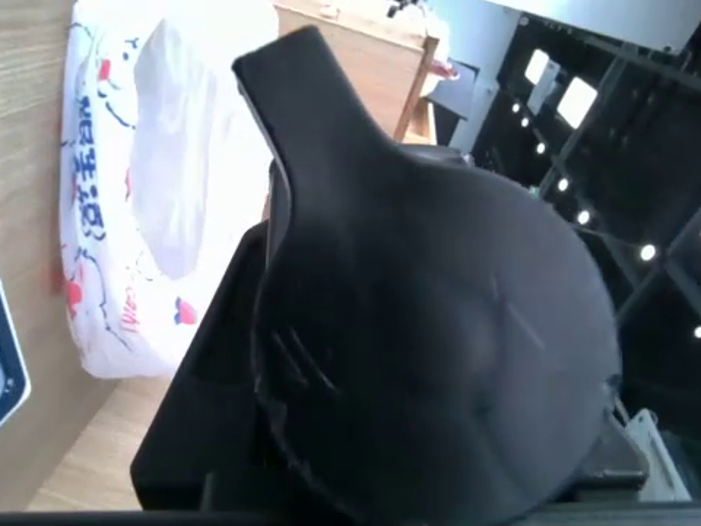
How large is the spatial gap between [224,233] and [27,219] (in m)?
0.201

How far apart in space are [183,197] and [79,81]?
197 mm

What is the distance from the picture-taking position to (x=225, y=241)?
513 mm

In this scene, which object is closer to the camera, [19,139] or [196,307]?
[19,139]

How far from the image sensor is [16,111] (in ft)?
0.949

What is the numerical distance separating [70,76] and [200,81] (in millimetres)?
131

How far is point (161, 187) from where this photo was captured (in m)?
0.471

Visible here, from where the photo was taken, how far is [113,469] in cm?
49.9

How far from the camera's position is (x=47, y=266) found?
0.386 meters

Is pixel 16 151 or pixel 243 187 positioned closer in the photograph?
pixel 16 151

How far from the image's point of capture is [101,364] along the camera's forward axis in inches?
16.05

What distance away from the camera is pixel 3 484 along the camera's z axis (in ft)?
1.439

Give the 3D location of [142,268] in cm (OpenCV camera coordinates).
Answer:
(-16.8, 0.4, 37.1)

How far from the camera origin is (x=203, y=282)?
0.504m

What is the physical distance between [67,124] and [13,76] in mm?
43

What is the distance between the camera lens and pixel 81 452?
0.500 m

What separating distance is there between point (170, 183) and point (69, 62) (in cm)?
17.9

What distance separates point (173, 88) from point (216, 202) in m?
0.120

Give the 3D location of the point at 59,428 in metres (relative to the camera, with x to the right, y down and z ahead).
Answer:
(-0.325, 0.185, 0.503)

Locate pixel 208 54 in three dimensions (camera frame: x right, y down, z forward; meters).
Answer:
(-0.122, -0.178, 0.396)
